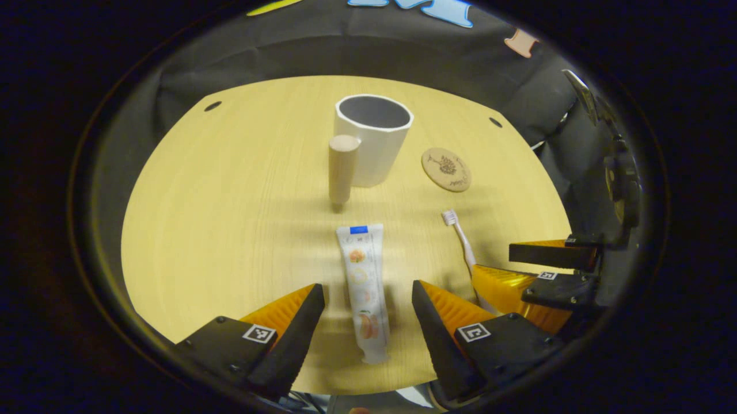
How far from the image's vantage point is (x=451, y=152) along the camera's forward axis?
1.086 ft

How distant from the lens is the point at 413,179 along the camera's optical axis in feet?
0.921

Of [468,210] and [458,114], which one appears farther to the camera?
[458,114]

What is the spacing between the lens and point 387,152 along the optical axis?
198 millimetres

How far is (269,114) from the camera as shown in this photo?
0.309 metres

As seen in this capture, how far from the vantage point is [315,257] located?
19.7cm

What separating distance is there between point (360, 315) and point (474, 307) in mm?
114

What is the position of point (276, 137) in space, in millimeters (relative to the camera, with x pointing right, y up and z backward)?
(-167, 147, -277)

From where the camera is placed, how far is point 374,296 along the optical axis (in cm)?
16.8

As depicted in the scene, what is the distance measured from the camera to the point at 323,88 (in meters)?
0.387

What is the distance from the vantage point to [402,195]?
26.3 centimetres

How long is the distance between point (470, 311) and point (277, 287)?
190mm

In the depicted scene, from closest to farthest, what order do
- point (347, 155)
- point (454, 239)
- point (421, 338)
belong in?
1. point (347, 155)
2. point (421, 338)
3. point (454, 239)

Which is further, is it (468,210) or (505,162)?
(505,162)

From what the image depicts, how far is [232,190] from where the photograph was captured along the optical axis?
21.7 centimetres

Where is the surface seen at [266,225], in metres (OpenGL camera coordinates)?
(-0.128, -0.024, -0.203)

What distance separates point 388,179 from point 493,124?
539 millimetres

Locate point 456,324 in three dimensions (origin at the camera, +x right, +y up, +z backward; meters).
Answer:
(0.050, -0.075, -0.075)

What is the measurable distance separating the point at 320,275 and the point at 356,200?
118mm

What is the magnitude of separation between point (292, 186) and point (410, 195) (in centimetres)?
17.0

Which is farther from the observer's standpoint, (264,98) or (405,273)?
(264,98)

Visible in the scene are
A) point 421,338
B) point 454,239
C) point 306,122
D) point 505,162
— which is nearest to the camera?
point 421,338

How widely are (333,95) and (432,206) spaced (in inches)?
15.10
